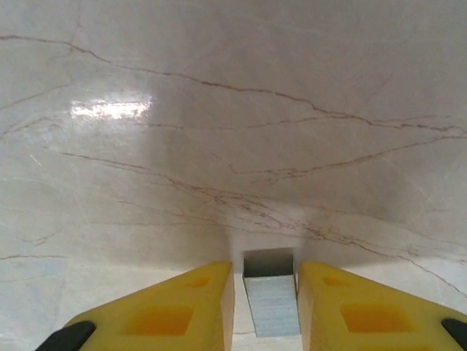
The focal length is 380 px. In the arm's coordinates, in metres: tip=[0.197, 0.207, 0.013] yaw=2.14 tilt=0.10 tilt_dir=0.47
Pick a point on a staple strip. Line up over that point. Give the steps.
Staple strip: pixel (271, 299)
Going straight down, the gripper lands at: (264, 276)
Gap right in the image ≈ 0.001 m
Gap up in the image ≈ -0.009 m
Image right, in the arm's axes = (cos(yaw), sin(yaw)) = (cos(2.14), sin(2.14)) = (-0.539, 0.842)
Image up, in the arm's axes = (-sin(yaw), cos(yaw)) = (-0.842, -0.539)
Move = gap right * image right + gap up * image up = 0.001 * (-0.539, 0.842) + (-0.009) * (-0.842, -0.539) = (0.007, 0.006) m
Target = tip + move = (0.197, 0.207) + (0.007, 0.006) = (0.204, 0.213) m
Distance to move = sqrt(0.007^2 + 0.006^2) = 0.009 m
Lined up to begin with (within 0.02 m)? 0.009 < 0.02, so yes
